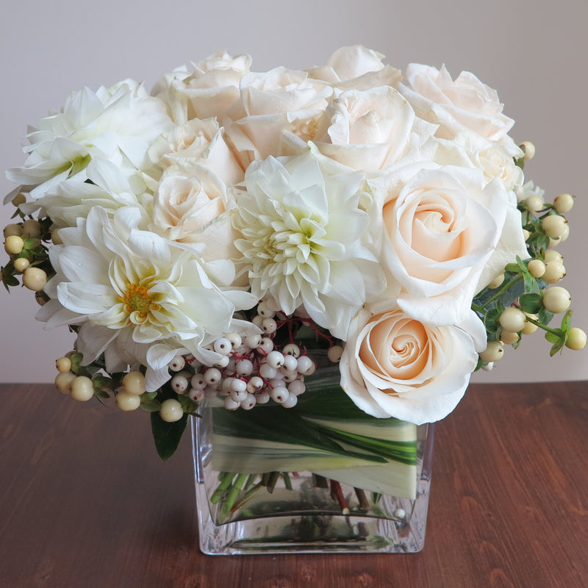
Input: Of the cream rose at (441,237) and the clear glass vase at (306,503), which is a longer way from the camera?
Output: the clear glass vase
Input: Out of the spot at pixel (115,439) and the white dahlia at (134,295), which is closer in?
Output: the white dahlia at (134,295)
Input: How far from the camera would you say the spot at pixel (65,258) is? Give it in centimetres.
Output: roughly 51.9 centimeters
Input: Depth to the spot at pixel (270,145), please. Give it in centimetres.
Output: roughly 55.1 centimeters
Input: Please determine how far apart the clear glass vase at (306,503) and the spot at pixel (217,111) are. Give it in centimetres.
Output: roughly 22.8 centimeters
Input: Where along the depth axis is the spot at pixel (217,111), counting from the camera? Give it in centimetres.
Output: roughly 57.9 centimeters
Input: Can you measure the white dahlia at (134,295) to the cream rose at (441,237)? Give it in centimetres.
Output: roughly 14.7 centimeters
